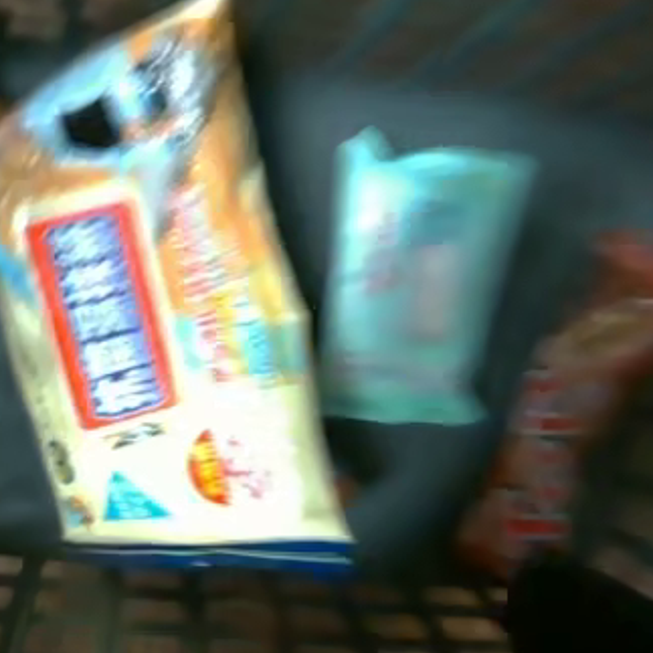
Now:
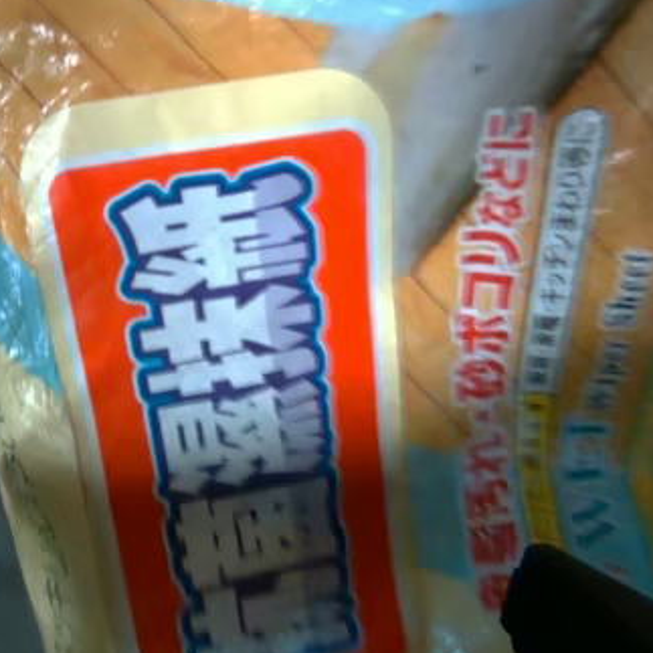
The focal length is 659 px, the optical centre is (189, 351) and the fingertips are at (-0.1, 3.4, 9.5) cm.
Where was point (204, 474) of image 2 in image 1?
[91, 332]
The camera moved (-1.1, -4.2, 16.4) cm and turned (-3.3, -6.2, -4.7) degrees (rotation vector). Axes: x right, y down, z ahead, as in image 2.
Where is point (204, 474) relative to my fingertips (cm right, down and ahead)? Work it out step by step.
In image 1: (91, 332)
Lens distortion: small
Without the rotation = (91, 332) rotated by (3.3, 6.2, 4.7) degrees = (166, 289)
Disparity in y = 289 - 474 = -185 px
Pixels from centre = 289 - 351 = -62 px
Depth = (focal length · move down - pixels from centre · move ahead) / disparity = (659 · (-4.2) - (-62) · 16.4) / (-185) = (-2767.8 - (-1016.8)) / (-185) = -1751 / (-185) = 9.5 cm
Right of the camera = (x - centre x) · depth / focal length = (204 - 189) · 9.5 / 659 = 0.2 cm
Down from the camera = (y - centre y) · depth / focal length = (474 - 351) · 9.5 / 659 = 1.8 cm
From the fingertips = (right, down, depth) - fingertips = (0.2, 1.8, 9.5) - (-0.1, 3.4, 9.5) = (0.3, -1.6, 0.0) cm
Would the fingertips close on that exact spot? maybe
